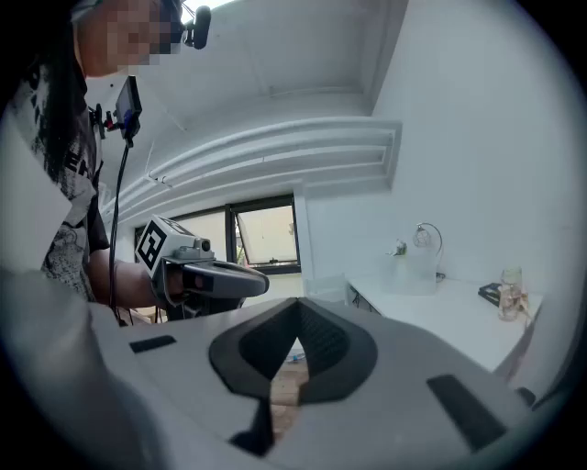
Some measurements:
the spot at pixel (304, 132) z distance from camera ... 1.04 m
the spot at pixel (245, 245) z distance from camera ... 1.73 m
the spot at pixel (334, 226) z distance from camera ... 1.30 m
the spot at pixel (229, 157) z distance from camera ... 1.13 m
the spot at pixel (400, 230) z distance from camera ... 1.20 m
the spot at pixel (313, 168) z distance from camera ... 1.39 m
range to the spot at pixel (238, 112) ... 1.40 m
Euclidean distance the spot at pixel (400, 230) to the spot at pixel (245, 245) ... 1.79 m
